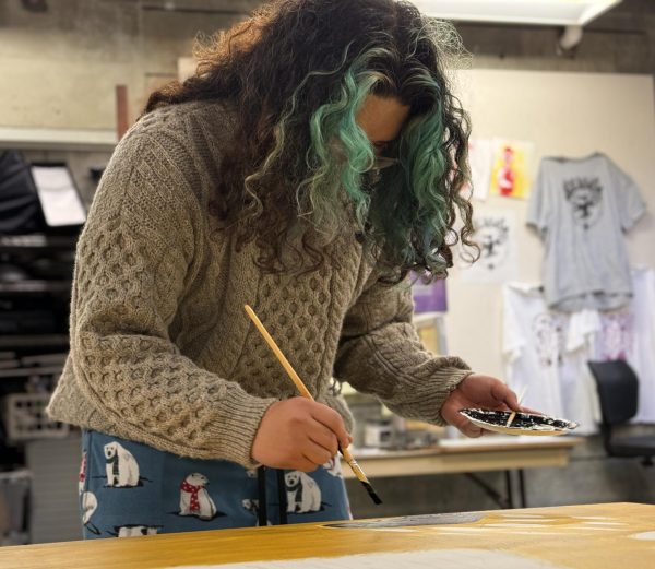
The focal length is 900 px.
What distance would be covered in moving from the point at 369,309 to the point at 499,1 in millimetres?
3540

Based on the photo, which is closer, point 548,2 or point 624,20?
point 548,2

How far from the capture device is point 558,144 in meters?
5.08

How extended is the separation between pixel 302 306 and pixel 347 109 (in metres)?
0.28

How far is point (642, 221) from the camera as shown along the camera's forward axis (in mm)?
5137

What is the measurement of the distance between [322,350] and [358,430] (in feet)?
11.6

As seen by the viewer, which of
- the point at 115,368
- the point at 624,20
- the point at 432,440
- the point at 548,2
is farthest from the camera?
the point at 624,20

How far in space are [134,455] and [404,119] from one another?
1.82 ft

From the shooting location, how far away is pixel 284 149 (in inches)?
42.6

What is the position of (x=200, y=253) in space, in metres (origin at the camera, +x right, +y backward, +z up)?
(-0.16, -1.14, 0.04)

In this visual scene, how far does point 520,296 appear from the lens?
4.88m

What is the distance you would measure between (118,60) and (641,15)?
3.16 meters

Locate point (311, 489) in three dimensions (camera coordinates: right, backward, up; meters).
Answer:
(-0.02, -1.24, -0.28)

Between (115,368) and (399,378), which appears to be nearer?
(115,368)

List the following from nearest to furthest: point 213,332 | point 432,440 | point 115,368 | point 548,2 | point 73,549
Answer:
point 73,549
point 115,368
point 213,332
point 432,440
point 548,2

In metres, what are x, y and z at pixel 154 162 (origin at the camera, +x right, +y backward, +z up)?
(-0.21, -1.11, 0.15)

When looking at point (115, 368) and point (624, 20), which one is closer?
point (115, 368)

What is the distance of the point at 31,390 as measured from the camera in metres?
4.39

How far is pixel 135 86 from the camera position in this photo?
4844mm

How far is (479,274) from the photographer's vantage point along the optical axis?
4.87 metres

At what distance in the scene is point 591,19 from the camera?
488 cm

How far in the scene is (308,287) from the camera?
1.21m

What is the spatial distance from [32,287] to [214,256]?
3.46 metres
